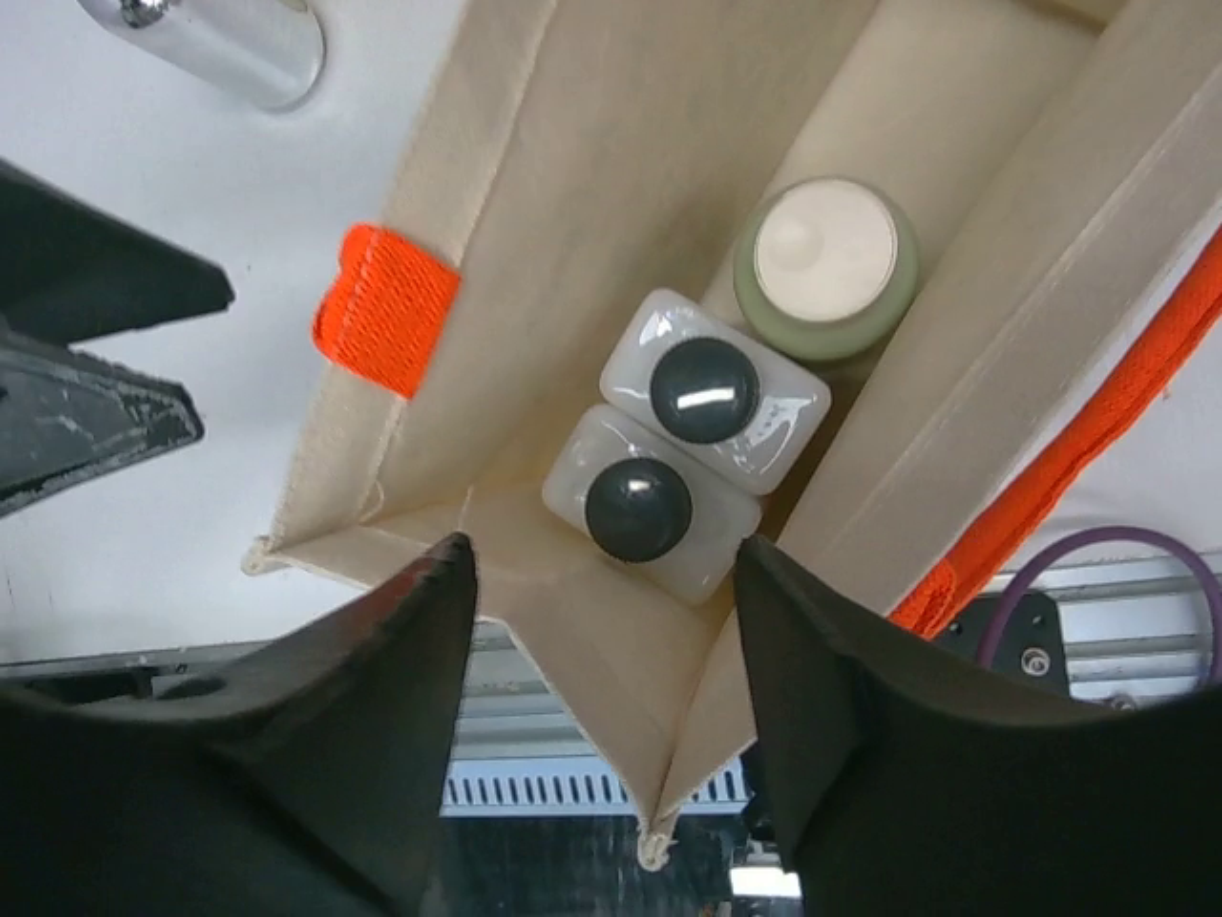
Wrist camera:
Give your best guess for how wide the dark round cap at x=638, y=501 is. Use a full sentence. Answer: The breadth of the dark round cap at x=638, y=501 is about 36 mm.
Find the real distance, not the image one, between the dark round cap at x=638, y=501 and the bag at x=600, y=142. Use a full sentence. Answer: The Euclidean distance from the dark round cap at x=638, y=501 to the bag at x=600, y=142 measures 113 mm.
